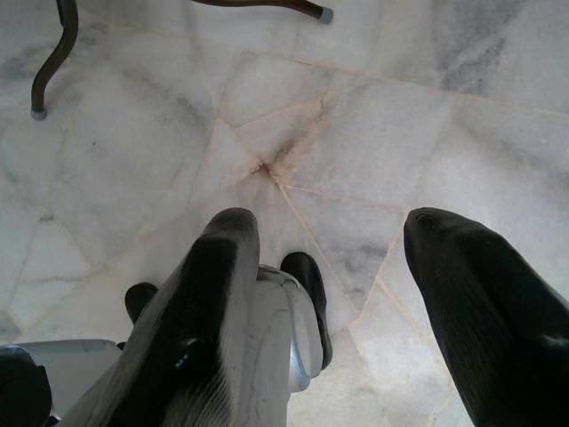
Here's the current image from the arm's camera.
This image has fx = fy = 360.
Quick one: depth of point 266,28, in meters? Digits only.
0.693
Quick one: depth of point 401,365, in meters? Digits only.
0.589
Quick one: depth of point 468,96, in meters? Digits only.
0.626
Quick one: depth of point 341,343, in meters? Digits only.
0.606
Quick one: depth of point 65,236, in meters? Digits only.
0.714
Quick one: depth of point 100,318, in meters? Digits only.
0.680
